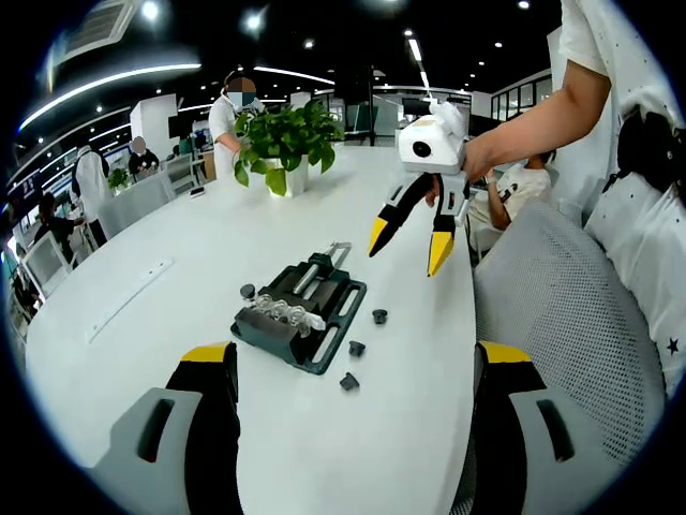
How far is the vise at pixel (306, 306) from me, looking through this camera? about 23.8 centimetres
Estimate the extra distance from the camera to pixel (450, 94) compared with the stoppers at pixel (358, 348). about 445.5 centimetres
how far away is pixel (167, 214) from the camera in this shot about 68.3 centimetres
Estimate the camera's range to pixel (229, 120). about 116.1 centimetres
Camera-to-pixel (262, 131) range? about 56.2 centimetres
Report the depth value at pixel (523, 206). about 26.6 centimetres
